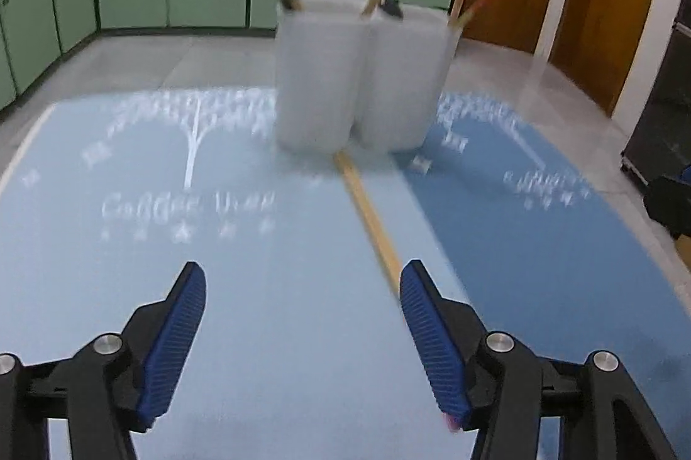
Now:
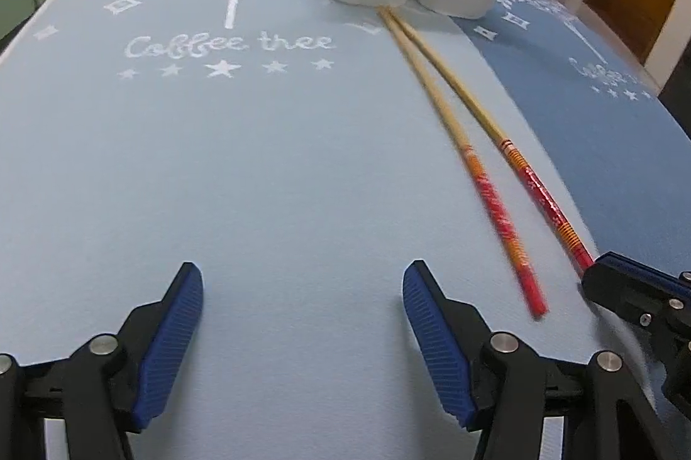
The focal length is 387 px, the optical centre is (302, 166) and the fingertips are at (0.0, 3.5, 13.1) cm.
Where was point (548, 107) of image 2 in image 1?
[473, 240]
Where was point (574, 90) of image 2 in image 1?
[505, 210]
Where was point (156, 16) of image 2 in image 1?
[126, 168]
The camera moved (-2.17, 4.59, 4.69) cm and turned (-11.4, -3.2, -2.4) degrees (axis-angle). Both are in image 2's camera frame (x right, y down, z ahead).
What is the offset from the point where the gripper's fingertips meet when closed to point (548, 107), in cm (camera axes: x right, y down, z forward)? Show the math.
Match in image 1: (473, 240)
Lens distortion: too large to triangulate
Estimated depth ≈ 21.3 cm
Right of the camera ≈ 16.1 cm
Down from the camera ≈ -3.9 cm
From the fingertips = (right, down, depth) - fingertips = (16.1, -3.9, 21.3) - (0.0, 3.5, 13.1) = (16.1, -7.4, 8.2) cm
Is that point where the fingertips would close? no
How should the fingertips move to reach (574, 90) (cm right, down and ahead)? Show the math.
Match in image 1: (505, 210)
Lens distortion: too large to triangulate
Estimated depth ≈ 23.4 cm
Right of the camera ≈ 20.5 cm
Down from the camera ≈ -5.7 cm
From the fingertips = (right, down, depth) - fingertips = (20.5, -5.7, 23.4) - (0.0, 3.5, 13.1) = (20.5, -9.2, 10.3) cm
Is that point where the fingertips would close? no
